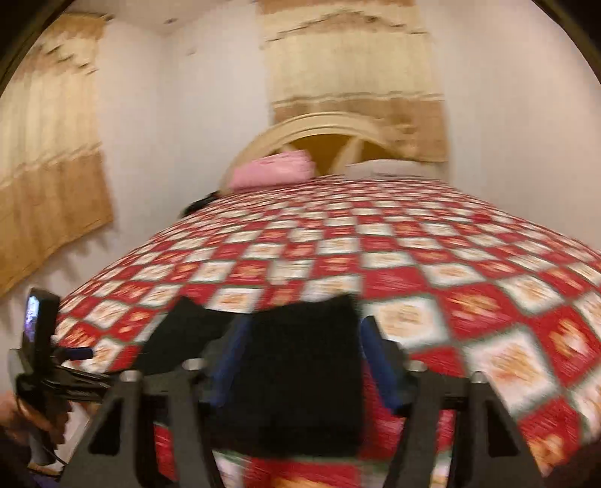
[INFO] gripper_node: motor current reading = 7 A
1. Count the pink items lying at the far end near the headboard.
One
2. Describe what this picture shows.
A black piece of clothing lies on a bed with a red and white checkered cover, with gripper fingers in the foreground and patterned curtains behind.
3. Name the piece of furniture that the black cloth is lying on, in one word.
Bed
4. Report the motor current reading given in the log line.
The motor current reading is 7 A.
5. For this image, is the pants near column 300, row 375 less than 0.23 metres away from the camera?
Yep
6. Roughly how far is the spot at column 210, row 191 from the pants near column 300, row 375 in the actual scene? Answer in m.
2.16 metres
